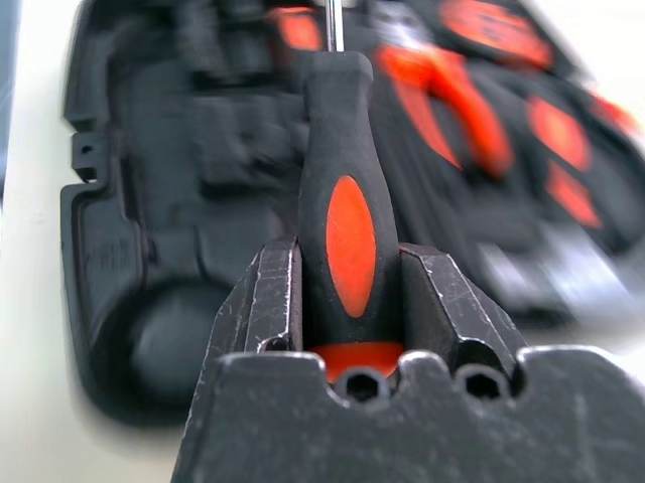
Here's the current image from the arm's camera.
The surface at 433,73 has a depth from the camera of 9.1 in.
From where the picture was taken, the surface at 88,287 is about 5.7 in away.
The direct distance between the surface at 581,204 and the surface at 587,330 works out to 2.5 in.
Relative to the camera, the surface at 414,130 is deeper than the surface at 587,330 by 1.3 in.
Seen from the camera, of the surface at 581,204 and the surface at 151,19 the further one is the surface at 151,19.
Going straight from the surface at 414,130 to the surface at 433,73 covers 2.0 in.
